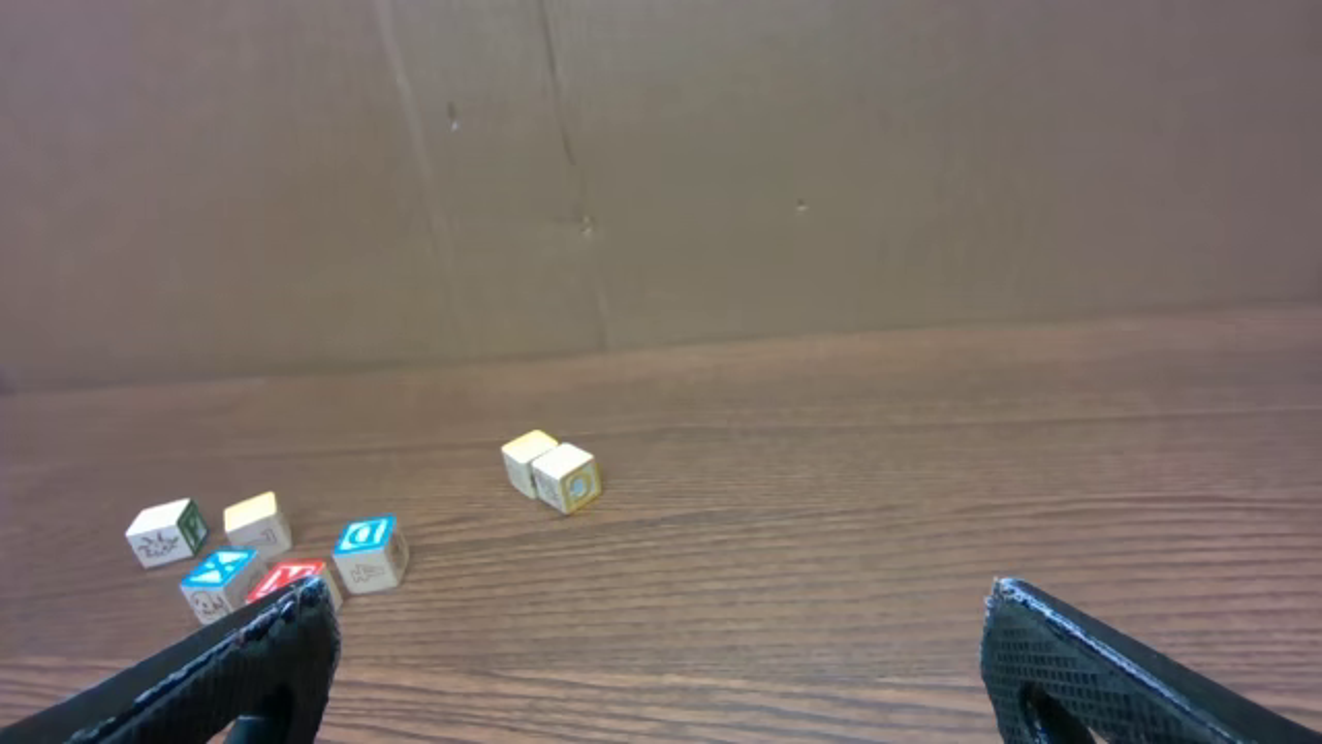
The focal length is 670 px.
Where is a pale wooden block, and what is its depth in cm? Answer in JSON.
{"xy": [567, 476], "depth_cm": 42.2}
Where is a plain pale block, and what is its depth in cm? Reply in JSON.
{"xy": [168, 530], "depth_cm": 43.4}
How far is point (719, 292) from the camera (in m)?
0.622
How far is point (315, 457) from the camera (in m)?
0.550
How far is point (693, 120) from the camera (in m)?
0.563
